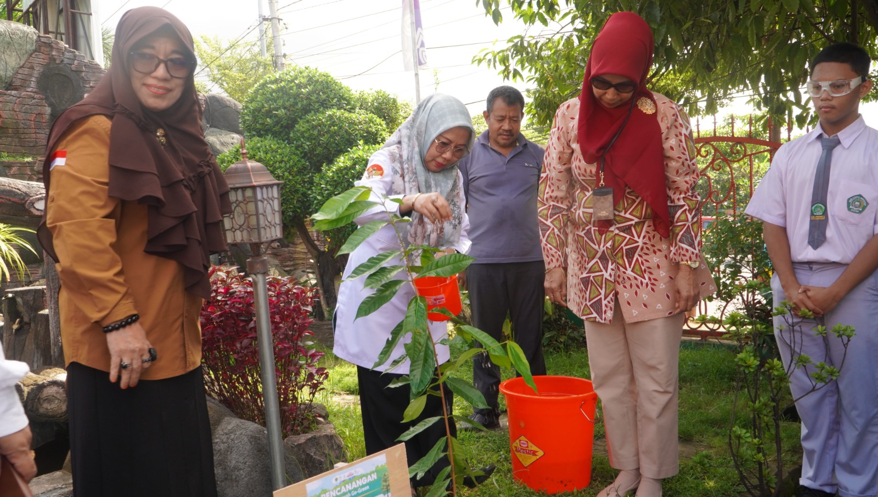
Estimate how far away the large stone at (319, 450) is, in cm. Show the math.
Edge pixels: (287, 453), (338, 435)
Real size ≈ 24.8 cm
Size in the image = √((338 − 287)² + (453 − 435)²) = 54 px
Focal length ≈ 670 px
Distance = focal length × real size / size in the image = 670 × 24.8 / 54 = 307.7 cm
